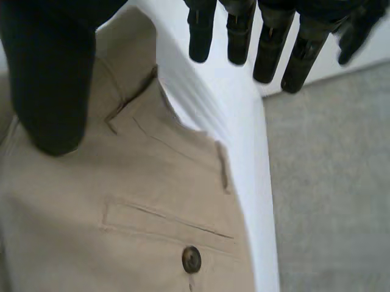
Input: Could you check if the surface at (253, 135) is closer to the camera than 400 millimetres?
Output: no
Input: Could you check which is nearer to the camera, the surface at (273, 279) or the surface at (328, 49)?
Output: Between the surface at (328, 49) and the surface at (273, 279), the nearer to the camera turns out to be the surface at (273, 279).
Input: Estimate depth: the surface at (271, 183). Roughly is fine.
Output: Judging by eye, the surface at (271, 183) is 714 millimetres from the camera.
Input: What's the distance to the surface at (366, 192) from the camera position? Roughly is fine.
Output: The surface at (366, 192) is at a depth of 580 millimetres.
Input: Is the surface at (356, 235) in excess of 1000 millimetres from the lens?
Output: no
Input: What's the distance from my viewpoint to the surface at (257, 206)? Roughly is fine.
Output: The surface at (257, 206) appears at a camera distance of 587 millimetres.
